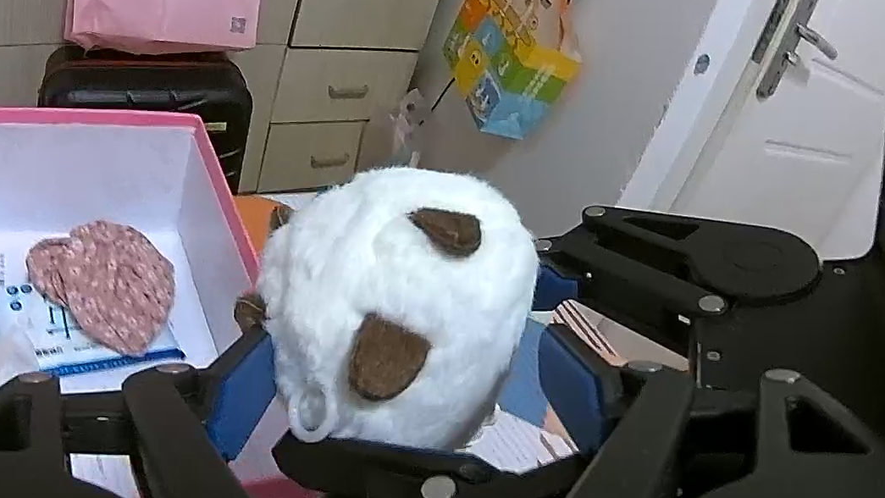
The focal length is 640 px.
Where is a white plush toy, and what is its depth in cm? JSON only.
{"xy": [390, 311], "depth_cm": 13.9}
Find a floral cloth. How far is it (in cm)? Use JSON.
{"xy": [102, 284], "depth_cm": 34.4}
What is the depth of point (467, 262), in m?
0.14
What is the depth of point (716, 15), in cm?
84.8
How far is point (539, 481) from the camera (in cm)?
11.3
